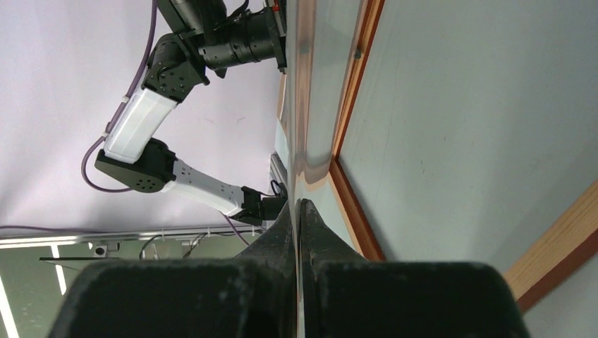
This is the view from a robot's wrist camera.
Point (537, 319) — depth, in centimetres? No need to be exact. about 18 cm
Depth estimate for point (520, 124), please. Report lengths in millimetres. about 190 mm
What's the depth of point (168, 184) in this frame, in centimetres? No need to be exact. about 59 cm
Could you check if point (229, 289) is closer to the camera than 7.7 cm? yes
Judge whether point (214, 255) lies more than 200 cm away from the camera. no
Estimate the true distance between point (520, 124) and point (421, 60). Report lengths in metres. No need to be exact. about 0.12 m
